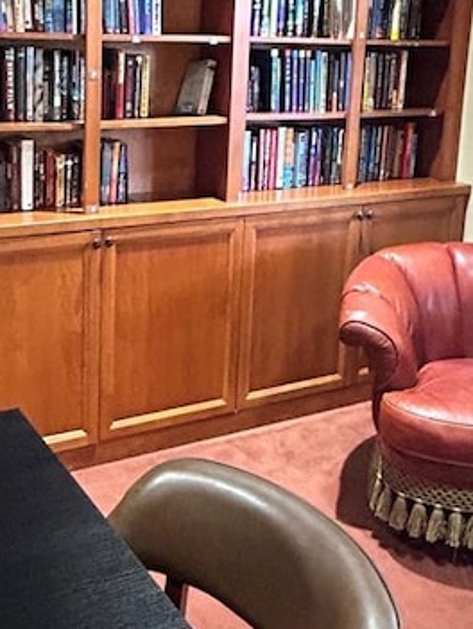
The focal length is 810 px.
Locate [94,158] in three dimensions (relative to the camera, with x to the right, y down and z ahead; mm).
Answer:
(-474, -520, 2617)

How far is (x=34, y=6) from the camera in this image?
2.43m

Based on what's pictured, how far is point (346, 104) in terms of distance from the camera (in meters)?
3.17

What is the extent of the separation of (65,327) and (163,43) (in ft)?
3.60

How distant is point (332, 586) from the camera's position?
101 centimetres

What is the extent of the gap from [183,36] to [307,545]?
80.3 inches

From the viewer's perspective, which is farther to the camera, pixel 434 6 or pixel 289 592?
pixel 434 6

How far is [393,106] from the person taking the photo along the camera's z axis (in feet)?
11.0

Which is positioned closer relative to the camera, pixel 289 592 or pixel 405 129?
pixel 289 592

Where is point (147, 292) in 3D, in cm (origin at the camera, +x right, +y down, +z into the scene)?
(-31, -8, 278)

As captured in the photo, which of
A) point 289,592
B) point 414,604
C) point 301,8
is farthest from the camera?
point 301,8

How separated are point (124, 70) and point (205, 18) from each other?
1.51 feet

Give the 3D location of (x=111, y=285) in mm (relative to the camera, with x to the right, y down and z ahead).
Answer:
(-421, -102, 2702)

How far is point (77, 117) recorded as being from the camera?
2.60m

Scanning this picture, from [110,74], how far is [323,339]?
134 centimetres

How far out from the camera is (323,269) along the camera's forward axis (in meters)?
3.16

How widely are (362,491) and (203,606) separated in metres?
0.82

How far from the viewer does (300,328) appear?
320cm

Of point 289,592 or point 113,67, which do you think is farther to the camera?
point 113,67

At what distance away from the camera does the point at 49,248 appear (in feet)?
8.34

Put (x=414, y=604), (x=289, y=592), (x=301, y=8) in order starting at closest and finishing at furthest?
1. (x=289, y=592)
2. (x=414, y=604)
3. (x=301, y=8)

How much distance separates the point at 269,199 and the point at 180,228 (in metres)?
0.40

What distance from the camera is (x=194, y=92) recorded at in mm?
2898
